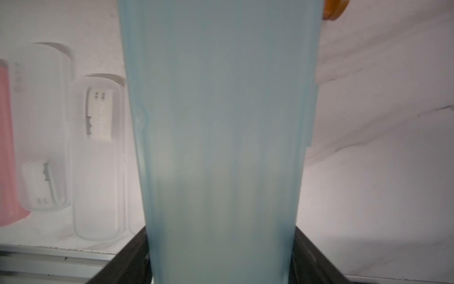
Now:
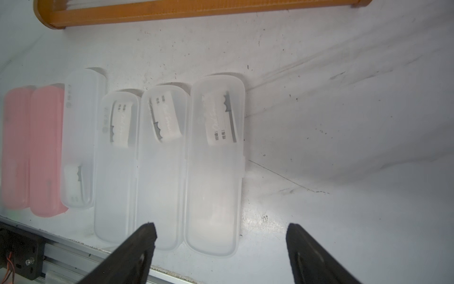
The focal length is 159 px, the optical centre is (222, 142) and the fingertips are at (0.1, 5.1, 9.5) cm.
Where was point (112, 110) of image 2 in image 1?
[87, 98]
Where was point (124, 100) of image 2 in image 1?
[101, 87]
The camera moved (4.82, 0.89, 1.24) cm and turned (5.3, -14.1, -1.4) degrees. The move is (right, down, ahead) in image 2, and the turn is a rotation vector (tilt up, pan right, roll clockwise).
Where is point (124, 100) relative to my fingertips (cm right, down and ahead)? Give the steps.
Match in image 1: (101, 87)
Lens distortion: small
With the camera's turn undone = (101, 87) rotated by (-5.3, 14.1, 1.4) degrees = (157, 107)
Disparity in x = 157 - 124 = 33 px
Pixels from centre = 157 - 222 = -65 px
Depth = (focal length · move right - pixels from centre · move ahead) / disparity = (159 · 4.82 - (-65) · 1.24) / 33 = (766.38 - (-80.6)) / 33 = 846.98 / 33 = 25.7 cm
Right of the camera ≈ -15.8 cm
Down from the camera ≈ -6.3 cm
From the fingertips = (right, down, depth) - fingertips = (-15.8, -6.3, 25.7) - (0.1, 5.1, 9.5) = (-15.9, -11.4, 16.2) cm
Would closing now pinch that exact spot? no
